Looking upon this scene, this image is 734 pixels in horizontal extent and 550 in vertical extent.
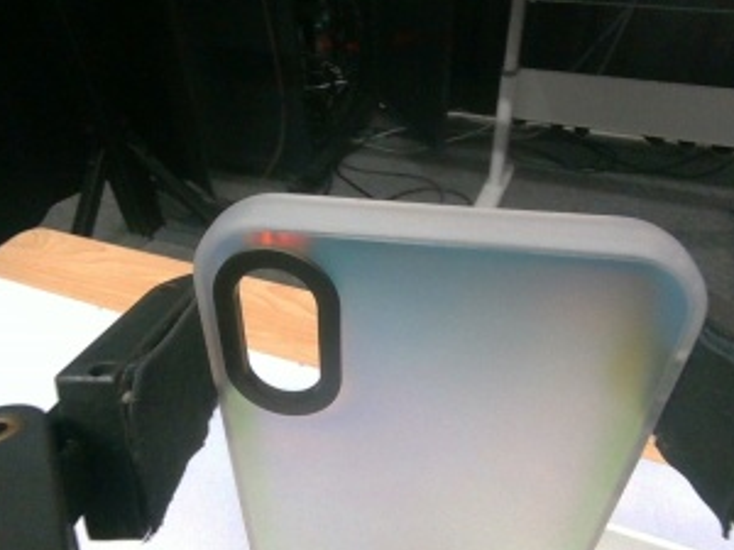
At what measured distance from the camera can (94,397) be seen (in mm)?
65

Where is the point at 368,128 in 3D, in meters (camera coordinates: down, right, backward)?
(-0.576, 0.005, -2.085)

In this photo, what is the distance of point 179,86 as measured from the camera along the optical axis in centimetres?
128.0

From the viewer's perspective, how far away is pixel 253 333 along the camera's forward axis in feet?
1.513

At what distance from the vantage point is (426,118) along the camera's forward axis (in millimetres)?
1677

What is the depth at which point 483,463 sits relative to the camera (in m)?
0.086

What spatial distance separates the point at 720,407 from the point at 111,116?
153.8 centimetres

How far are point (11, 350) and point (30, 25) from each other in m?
1.159

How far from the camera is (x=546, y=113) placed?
1517 millimetres

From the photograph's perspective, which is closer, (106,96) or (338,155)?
(106,96)

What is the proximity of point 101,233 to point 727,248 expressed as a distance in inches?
72.08

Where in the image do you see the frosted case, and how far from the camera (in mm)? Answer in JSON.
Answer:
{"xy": [463, 397], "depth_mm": 79}

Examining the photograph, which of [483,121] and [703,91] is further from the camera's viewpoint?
[483,121]

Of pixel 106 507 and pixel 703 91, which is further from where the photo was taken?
pixel 703 91

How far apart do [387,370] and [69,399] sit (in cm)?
4.2

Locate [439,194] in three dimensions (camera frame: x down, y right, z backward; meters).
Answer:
(-0.263, 0.235, -1.730)

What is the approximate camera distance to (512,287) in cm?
7.0

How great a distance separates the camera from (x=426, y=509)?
0.093 meters
